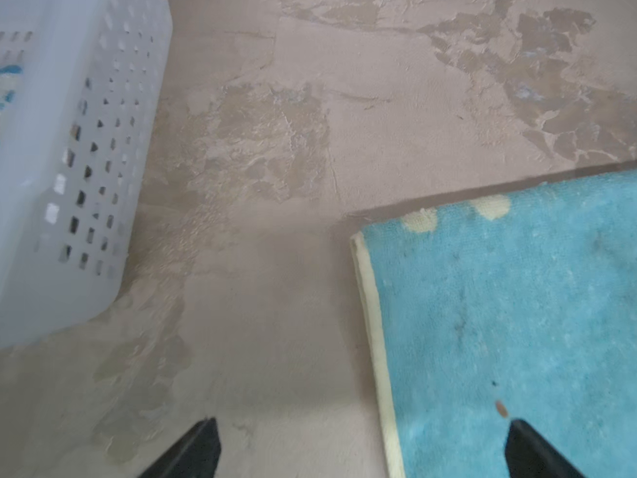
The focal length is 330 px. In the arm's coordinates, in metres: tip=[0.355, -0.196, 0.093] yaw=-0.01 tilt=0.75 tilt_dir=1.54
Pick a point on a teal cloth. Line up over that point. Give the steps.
Teal cloth: pixel (621, 342)
Where the gripper would land: (356, 368)
Offset right in the image ≈ 0.143 m
Offset up in the image ≈ 0.011 m
Image right, in the arm's axes = (cos(yaw), sin(yaw)) = (cos(-0.01), sin(-0.01)) = (1.000, -0.010)
Image up, in the arm's axes = (-sin(yaw), cos(yaw)) = (0.010, 1.000)
Move = offset right * image right + offset up * image up = 0.143 * (1.000, -0.010) + 0.011 * (0.010, 1.000) = (0.143, 0.010) m
New position = tip + move = (0.355, -0.196) + (0.143, 0.010) = (0.498, -0.186) m
Distance to move = sqrt(0.143^2 + 0.010^2) = 0.143 m
Lined up before the move (within 0.02 m)? 0.143 >= 0.02, so no
